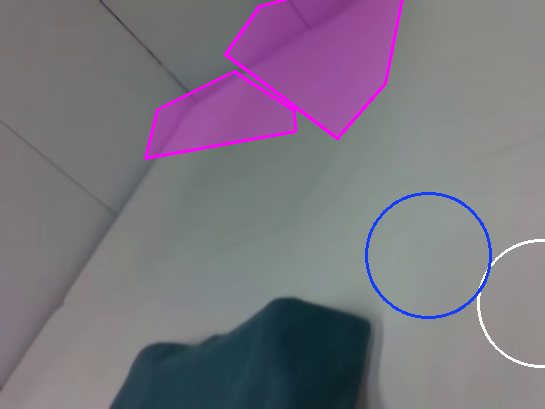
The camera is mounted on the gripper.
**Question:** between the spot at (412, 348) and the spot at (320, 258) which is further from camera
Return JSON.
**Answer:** {"value": "spot at (320, 258)"}

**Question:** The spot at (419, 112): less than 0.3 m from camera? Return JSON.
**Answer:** {"value": false}

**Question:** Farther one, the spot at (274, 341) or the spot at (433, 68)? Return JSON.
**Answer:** {"value": "spot at (433, 68)"}

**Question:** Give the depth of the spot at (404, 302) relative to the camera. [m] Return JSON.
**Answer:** {"value_m": 0.361}

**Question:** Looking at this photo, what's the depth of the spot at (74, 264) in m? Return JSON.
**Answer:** {"value_m": 0.985}

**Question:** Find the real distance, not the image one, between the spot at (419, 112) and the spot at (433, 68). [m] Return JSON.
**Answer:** {"value_m": 0.078}

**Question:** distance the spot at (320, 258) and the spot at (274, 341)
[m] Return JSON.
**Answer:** {"value_m": 0.125}

